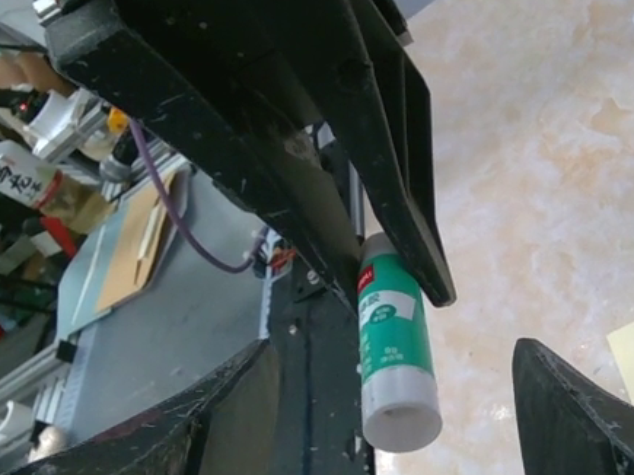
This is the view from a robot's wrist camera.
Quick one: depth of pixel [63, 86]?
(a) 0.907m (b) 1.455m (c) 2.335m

(b)

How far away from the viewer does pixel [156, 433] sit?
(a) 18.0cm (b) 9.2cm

(b)

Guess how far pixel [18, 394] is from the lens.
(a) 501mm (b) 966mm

(b)

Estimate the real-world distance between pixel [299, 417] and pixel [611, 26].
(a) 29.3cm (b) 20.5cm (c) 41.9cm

(c)

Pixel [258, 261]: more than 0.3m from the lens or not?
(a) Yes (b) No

(a)

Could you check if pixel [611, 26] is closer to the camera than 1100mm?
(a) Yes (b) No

(a)

